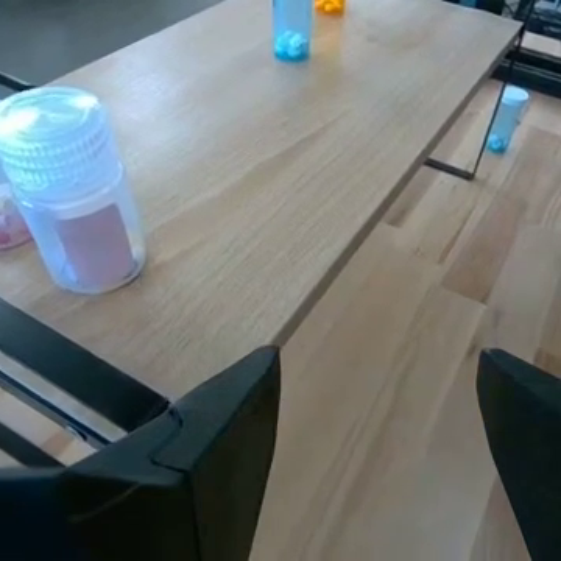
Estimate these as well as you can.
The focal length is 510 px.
Q1. distance camera the white-capped bottle near <47, 123>
(in centimetres)
A1. 14.6 cm

Q2. length the white-capped bottle near <47, 123> please
(in centimetres)
A2. 6.6 cm

